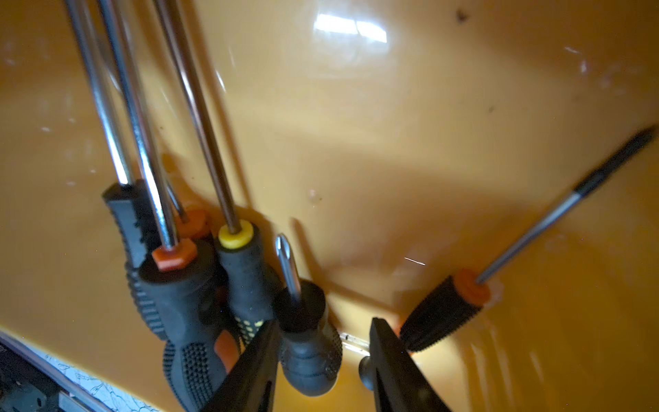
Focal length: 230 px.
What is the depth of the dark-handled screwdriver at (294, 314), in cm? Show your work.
Physical size: about 2.3 cm
Opposite edges: (276, 317), (328, 311)
Size in the image = sqrt((328 - 276)^2 + (317 - 311)^2) = 52 px
Distance = focal length * physical size / size in the image = 230 * 2.3 / 52 = 10.2 cm
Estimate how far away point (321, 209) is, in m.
0.09
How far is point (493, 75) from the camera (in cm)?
5.3
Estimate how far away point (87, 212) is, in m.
0.09
